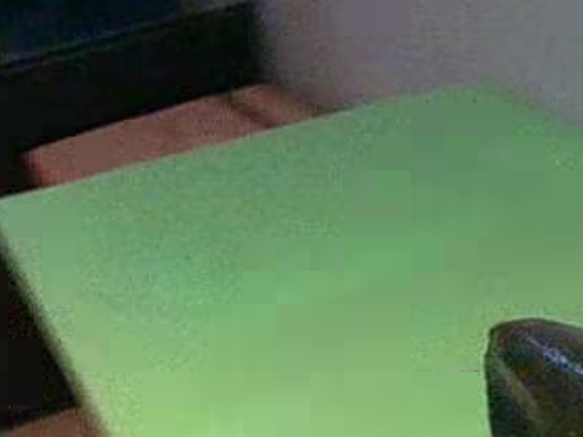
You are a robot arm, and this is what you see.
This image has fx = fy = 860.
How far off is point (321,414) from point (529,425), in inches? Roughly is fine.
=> 14 inches.
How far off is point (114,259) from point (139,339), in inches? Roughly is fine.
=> 4 inches.
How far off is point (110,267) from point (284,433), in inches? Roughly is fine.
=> 8 inches.
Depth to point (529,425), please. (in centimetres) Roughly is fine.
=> 10 centimetres.
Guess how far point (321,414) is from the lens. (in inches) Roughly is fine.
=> 17 inches.
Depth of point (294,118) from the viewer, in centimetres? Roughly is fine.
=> 99 centimetres.
